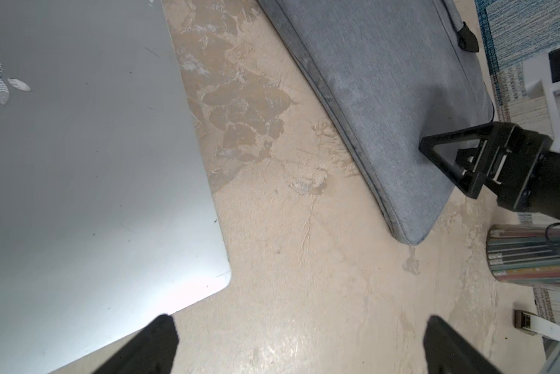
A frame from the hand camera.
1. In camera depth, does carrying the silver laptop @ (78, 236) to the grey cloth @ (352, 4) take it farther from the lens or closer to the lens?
farther
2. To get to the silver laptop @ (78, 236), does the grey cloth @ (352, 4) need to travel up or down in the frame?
down
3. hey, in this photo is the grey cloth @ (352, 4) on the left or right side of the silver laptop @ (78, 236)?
right
